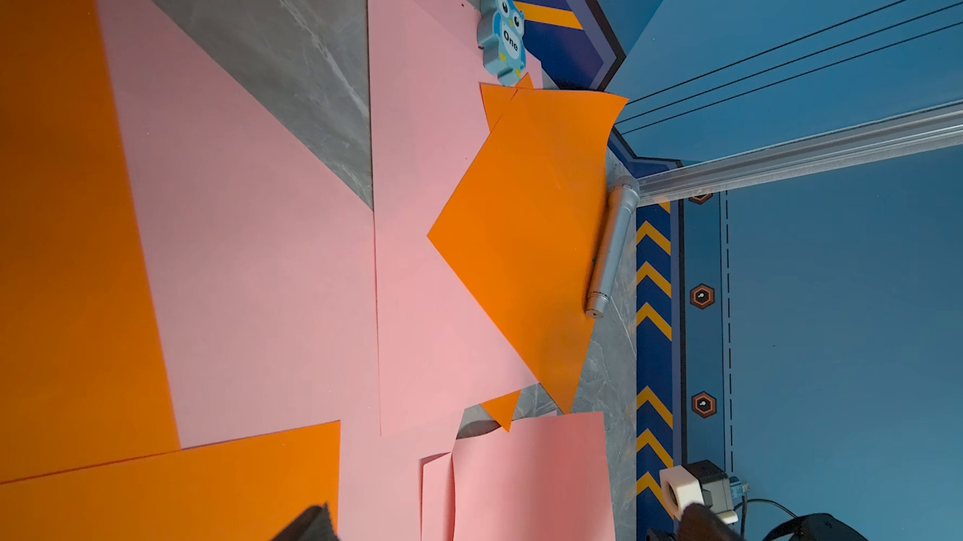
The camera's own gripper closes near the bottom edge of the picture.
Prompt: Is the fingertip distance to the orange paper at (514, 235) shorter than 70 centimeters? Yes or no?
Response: Yes

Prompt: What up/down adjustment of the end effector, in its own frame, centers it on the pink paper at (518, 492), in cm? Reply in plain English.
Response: The up/down move of the end effector in its own frame that lines it up with the pink paper at (518, 492) is 22.4 centimeters down.

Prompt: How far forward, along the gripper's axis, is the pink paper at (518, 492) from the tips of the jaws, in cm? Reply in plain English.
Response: The along-axis distance from the fingertips to the pink paper at (518, 492) works out to 19.1 centimeters.

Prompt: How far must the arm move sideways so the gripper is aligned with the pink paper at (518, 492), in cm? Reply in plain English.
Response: Measured left/right from the fingertips, the pink paper at (518, 492) sits 0.9 centimeters to the right.

